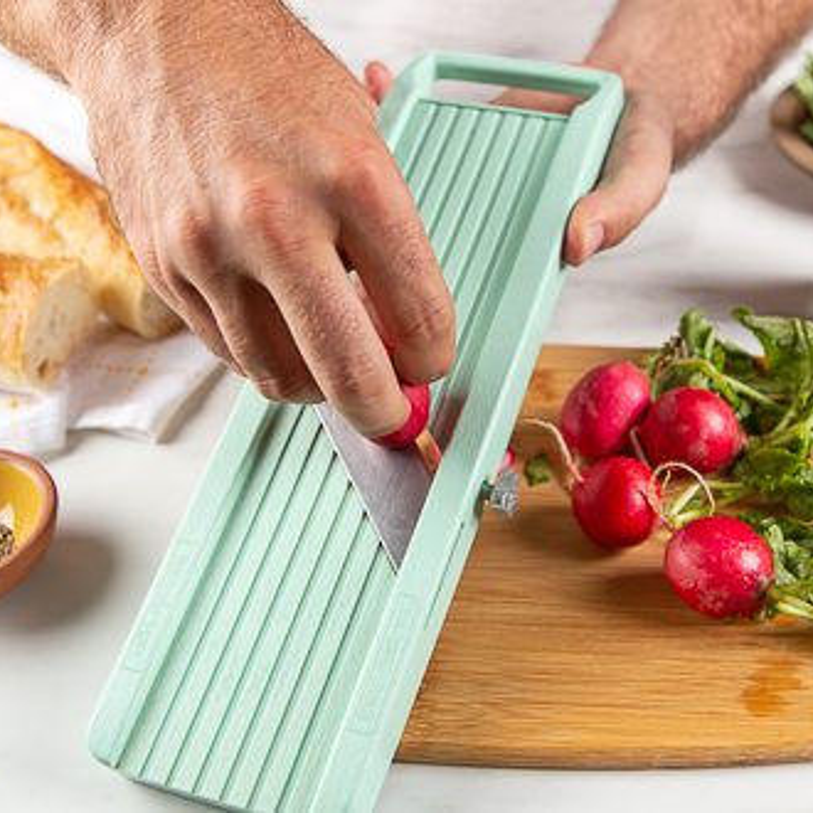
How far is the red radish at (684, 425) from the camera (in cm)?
64.3
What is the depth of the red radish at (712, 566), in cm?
59.1
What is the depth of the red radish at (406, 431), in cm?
57.8
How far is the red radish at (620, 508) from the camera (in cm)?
62.0
